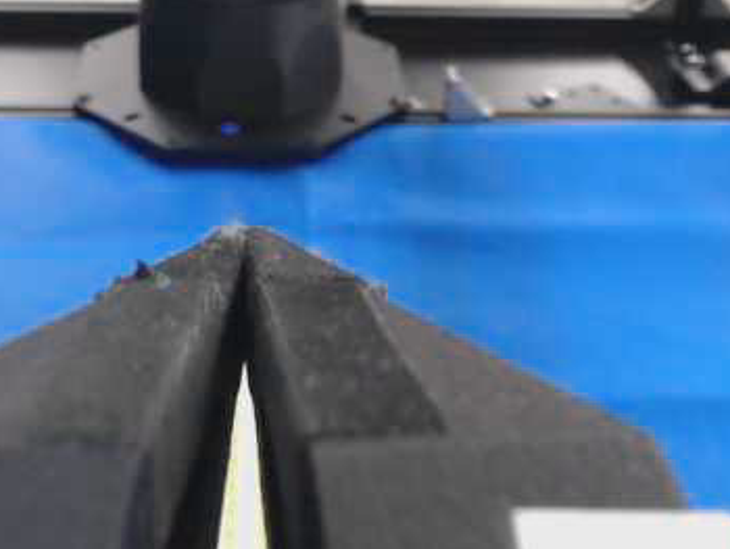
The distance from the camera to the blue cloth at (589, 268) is 0.703 m.
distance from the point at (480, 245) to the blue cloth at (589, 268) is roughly 0.057 m
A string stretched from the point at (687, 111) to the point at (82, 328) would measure 0.775 m.
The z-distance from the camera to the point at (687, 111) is 0.853 m.
